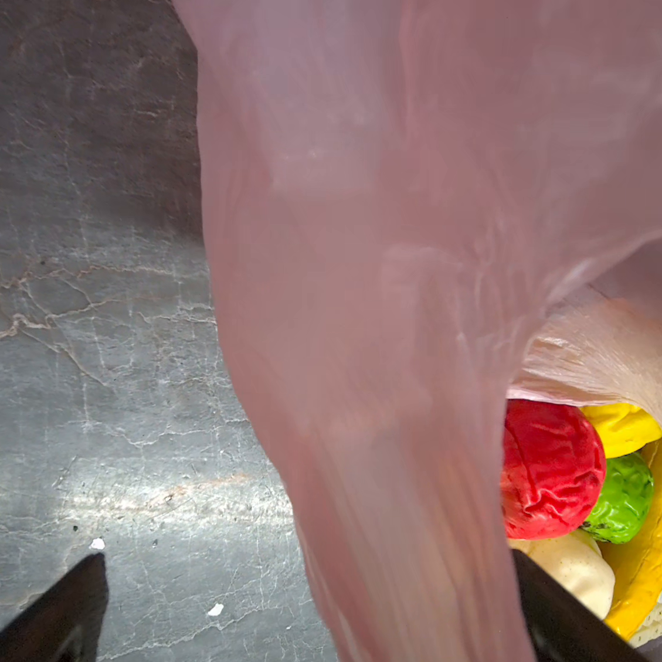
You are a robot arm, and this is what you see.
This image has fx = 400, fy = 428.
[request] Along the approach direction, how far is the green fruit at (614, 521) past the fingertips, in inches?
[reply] 4.7 in
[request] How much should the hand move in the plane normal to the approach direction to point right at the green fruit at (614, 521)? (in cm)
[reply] 20.7 cm to the right, then 12.3 cm down
